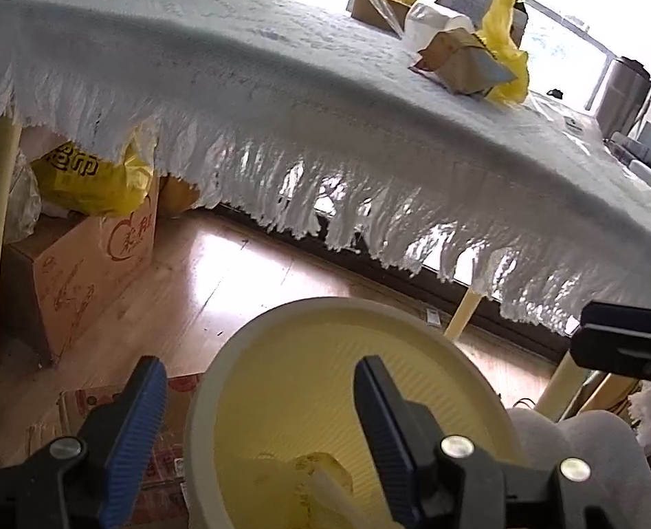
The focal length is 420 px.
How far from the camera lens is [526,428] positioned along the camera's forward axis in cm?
33.8

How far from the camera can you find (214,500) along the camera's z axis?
16.7 centimetres

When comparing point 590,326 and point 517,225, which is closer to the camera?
point 590,326

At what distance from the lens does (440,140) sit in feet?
0.84

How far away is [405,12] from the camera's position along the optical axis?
60.2 cm

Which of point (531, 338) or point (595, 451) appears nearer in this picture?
point (595, 451)

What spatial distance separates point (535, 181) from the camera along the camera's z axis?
25.9 centimetres

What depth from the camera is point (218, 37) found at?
240 millimetres

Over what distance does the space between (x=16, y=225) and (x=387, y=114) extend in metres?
0.57

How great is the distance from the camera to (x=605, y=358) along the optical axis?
148 millimetres

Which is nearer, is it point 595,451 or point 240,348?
point 240,348

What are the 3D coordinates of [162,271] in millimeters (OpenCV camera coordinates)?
(-420, 19, 1036)

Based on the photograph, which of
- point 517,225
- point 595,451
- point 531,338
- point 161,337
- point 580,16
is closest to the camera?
point 517,225

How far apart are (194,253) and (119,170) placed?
50.2 cm

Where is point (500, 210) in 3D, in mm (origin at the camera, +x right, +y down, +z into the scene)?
(121, -36, 272)

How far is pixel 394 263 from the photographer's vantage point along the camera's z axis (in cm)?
30.9

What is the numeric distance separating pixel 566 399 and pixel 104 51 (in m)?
0.62

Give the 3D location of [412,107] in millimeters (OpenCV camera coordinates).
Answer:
(57, -97, 249)

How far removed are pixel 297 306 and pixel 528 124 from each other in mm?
287

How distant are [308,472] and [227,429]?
12.5 centimetres

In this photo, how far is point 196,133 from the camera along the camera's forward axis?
0.885 feet

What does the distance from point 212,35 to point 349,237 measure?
0.17m

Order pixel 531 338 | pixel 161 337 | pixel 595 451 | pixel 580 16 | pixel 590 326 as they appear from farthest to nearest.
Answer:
pixel 580 16, pixel 531 338, pixel 161 337, pixel 595 451, pixel 590 326
